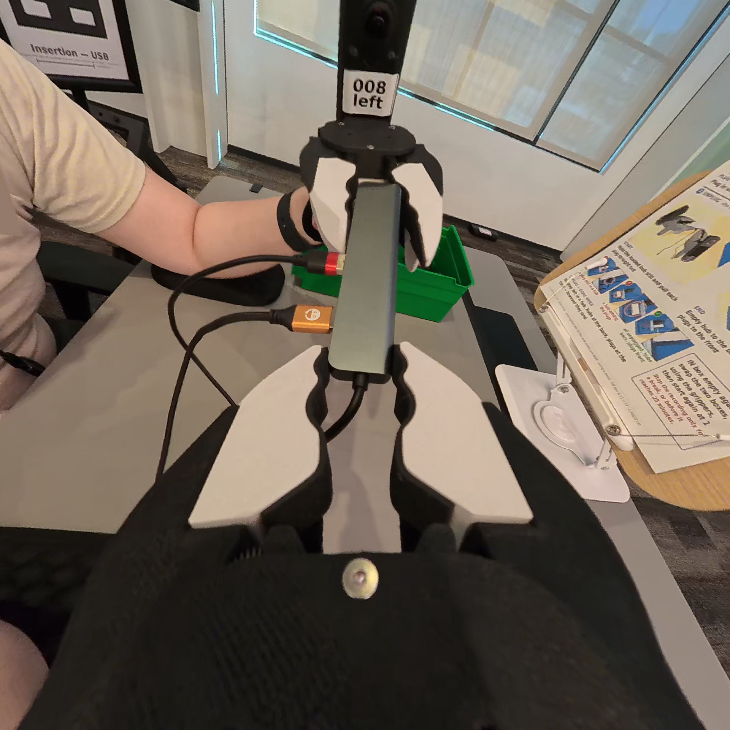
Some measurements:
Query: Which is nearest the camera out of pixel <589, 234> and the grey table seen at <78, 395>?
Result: the grey table seen at <78, 395>
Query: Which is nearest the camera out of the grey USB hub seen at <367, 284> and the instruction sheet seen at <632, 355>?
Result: the grey USB hub
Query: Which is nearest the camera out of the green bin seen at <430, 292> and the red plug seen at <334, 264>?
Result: the red plug
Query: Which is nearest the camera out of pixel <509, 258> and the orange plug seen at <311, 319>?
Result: the orange plug seen at <311, 319>
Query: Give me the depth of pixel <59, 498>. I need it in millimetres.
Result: roughly 262 millimetres
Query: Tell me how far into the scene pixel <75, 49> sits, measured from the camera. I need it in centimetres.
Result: roughly 64.1 centimetres
